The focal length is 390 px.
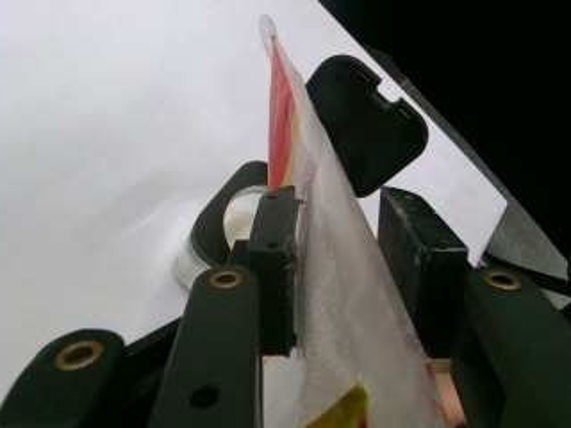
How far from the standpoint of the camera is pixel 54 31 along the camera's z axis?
0.309 meters

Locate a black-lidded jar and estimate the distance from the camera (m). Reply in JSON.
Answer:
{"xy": [229, 222], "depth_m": 0.224}

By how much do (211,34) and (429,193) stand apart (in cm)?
27.2

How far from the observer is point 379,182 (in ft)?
0.761

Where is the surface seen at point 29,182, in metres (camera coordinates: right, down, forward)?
(-0.171, -0.021, 0.264)

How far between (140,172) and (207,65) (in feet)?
0.417

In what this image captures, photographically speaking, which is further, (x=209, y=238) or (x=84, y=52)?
(x=84, y=52)

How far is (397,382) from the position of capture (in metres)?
0.064

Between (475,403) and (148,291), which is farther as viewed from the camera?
(148,291)

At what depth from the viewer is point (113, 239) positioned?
0.272 meters

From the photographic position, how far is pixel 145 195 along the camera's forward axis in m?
0.291

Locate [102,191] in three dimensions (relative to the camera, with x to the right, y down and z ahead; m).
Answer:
(-0.130, -0.016, 0.281)

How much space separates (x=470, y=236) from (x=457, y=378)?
0.375 m

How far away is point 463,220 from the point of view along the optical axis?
416 mm

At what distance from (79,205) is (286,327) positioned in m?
0.238

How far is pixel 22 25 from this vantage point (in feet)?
0.985

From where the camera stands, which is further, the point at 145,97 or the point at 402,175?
the point at 402,175

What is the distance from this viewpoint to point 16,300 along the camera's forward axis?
23.8 cm
